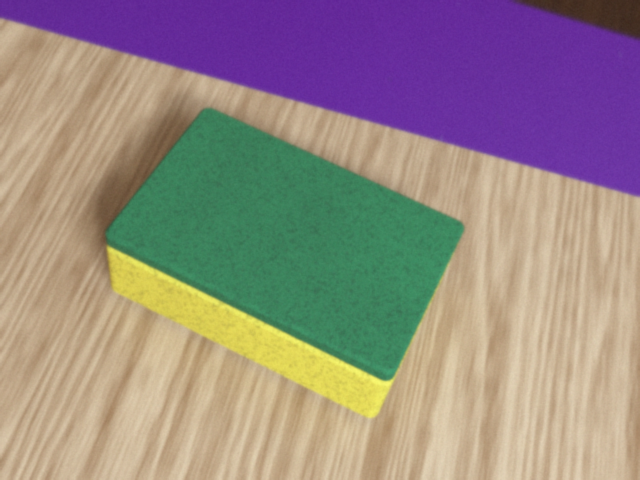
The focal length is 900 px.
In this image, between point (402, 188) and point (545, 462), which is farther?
point (402, 188)

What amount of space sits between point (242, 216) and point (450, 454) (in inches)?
3.64

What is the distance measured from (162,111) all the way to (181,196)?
7.0 cm

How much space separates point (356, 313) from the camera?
9.79 inches

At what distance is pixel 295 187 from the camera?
0.271 meters

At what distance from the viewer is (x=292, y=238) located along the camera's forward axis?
260 mm

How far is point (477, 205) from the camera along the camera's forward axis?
0.318m

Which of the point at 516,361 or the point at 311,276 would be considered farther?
the point at 516,361

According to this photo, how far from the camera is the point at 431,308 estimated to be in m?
0.290

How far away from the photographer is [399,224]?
268mm

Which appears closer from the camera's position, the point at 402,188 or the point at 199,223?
the point at 199,223

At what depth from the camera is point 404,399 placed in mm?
271

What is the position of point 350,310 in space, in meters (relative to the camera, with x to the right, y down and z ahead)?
(0.008, 0.020, 0.249)

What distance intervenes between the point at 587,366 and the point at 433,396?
0.174ft

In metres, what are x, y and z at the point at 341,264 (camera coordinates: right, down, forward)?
(0.006, 0.007, 0.257)

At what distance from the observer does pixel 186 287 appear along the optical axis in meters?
0.255

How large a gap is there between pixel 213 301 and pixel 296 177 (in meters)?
0.047
